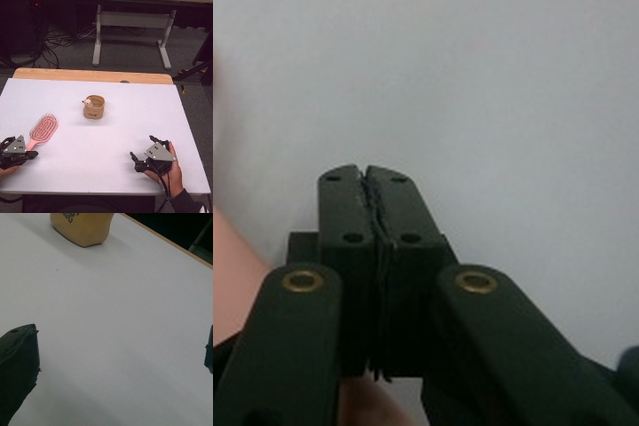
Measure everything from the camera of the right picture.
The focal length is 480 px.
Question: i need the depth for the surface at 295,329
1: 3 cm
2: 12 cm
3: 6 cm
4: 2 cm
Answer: 3

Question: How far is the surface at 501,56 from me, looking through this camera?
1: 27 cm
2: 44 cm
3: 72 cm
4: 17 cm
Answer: 4

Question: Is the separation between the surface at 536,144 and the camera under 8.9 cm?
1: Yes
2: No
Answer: 2

